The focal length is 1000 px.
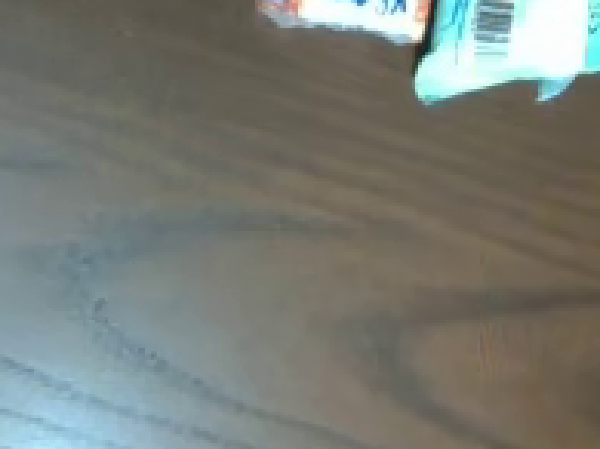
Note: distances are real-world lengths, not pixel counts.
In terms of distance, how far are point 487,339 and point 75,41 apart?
0.601ft

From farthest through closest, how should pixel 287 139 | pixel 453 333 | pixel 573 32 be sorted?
pixel 453 333 → pixel 287 139 → pixel 573 32

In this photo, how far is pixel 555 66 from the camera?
0.319 m

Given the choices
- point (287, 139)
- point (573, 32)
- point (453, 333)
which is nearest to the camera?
point (573, 32)

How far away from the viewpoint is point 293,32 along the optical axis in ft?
1.084

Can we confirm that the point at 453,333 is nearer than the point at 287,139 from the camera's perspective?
No

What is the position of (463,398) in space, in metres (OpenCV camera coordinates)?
(0.060, 0.064, 0.379)

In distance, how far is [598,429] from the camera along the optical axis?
0.396 metres

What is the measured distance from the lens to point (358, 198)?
0.350 metres

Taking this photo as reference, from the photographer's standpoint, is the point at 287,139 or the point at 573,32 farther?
the point at 287,139

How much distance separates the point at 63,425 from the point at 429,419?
0.434ft

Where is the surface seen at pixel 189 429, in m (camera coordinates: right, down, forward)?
(-0.039, 0.071, 0.357)

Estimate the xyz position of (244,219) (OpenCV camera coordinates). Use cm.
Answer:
(-1.9, -0.2, 34.2)

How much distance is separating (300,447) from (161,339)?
66mm

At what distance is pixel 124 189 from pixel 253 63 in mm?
60

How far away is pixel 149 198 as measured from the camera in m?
0.333

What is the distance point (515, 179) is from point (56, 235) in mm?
162

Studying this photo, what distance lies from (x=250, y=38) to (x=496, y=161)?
0.328 ft

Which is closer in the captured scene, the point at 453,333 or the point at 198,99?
the point at 198,99

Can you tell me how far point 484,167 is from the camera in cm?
35.8

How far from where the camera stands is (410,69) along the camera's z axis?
34.3 centimetres

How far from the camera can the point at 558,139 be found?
0.362 m

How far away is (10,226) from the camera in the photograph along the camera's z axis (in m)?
0.325
